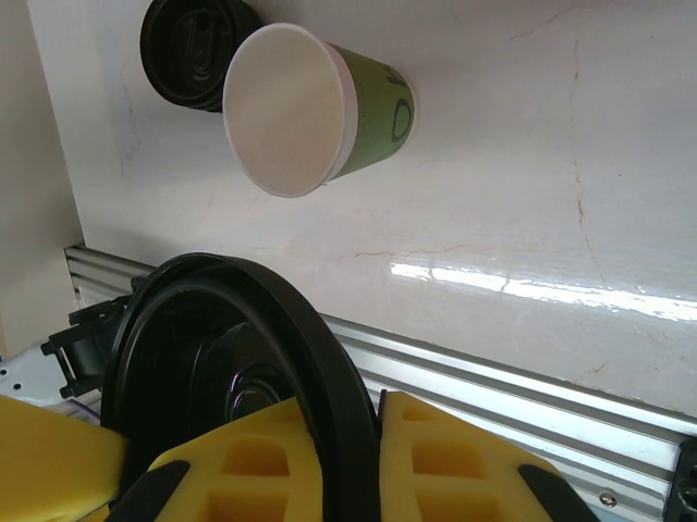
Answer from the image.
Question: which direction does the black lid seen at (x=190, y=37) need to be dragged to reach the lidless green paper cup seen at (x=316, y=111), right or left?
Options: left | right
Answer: right

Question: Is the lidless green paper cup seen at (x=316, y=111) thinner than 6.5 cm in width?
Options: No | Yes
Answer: No

